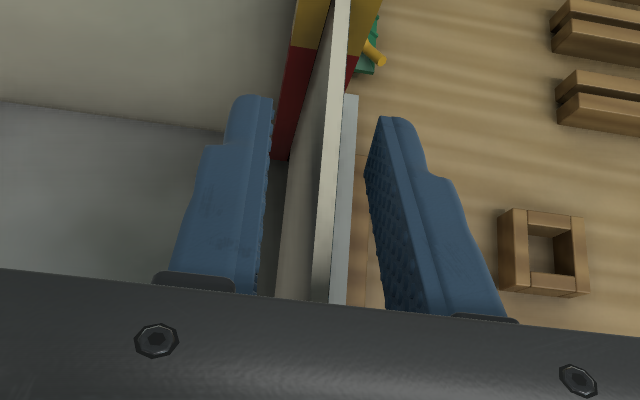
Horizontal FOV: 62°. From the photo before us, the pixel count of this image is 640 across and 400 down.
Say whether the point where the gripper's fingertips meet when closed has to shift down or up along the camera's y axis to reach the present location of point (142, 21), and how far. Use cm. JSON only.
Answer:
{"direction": "up", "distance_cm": 4.0}

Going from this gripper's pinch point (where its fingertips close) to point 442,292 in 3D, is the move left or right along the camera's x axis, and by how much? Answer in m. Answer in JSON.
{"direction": "right", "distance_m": 0.021}

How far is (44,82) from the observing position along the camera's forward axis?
0.216 m

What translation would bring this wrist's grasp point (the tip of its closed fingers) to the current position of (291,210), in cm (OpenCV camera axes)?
(-1.1, 2.2, 4.4)

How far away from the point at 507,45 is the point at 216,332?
0.314 metres

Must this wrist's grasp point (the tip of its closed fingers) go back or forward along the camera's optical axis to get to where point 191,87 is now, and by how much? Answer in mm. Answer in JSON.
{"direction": "forward", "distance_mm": 59}

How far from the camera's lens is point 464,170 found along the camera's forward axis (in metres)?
0.294

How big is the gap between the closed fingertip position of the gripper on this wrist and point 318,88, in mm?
16

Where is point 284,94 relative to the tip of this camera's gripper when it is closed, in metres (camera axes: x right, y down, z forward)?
(-0.013, -0.020, 0.041)

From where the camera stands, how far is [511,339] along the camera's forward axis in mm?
69

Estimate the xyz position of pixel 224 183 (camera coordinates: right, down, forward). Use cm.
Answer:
(-1.9, -0.3, 10.6)

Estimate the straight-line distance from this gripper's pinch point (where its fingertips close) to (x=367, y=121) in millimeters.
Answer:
147

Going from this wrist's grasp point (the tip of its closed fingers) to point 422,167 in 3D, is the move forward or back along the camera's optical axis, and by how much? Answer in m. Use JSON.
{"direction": "back", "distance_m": 0.024}

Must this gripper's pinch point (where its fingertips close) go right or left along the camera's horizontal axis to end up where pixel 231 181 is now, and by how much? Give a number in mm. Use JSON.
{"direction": "left", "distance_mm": 18}

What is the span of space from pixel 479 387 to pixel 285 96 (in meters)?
0.149

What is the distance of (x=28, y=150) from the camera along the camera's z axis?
0.760 feet

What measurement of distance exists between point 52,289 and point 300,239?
0.092 metres

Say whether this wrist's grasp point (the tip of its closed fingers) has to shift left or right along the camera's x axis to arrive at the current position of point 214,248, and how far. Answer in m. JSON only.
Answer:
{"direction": "left", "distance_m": 0.018}

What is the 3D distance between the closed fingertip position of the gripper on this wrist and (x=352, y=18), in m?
0.035

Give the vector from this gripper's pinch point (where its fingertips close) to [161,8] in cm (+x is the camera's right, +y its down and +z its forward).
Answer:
(-5.0, -4.2, 1.5)
